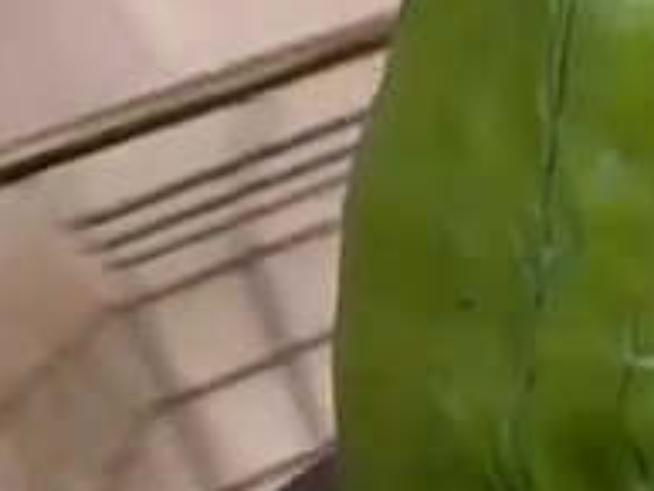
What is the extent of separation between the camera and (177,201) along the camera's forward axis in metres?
0.265

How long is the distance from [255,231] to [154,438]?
0.178ft

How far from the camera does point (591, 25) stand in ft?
0.240

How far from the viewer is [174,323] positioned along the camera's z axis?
0.265 meters

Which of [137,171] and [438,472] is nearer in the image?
[438,472]

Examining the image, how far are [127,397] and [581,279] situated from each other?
20.4 centimetres

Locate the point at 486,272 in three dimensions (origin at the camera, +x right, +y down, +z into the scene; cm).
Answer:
(1.1, 0.2, 7.6)

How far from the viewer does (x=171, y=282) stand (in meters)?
0.265

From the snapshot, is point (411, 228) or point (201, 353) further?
point (201, 353)

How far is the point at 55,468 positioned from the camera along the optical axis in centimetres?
26.2

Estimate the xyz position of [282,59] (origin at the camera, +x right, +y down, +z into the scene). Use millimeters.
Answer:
(-9, -43, 268)

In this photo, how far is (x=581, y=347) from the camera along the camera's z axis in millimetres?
73

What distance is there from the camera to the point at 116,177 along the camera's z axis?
0.262m

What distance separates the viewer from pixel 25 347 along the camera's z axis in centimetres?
26.0

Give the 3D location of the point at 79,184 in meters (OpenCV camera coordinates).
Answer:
(-0.055, -0.013, 0.261)

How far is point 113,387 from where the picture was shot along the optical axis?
0.864ft

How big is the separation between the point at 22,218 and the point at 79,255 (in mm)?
15
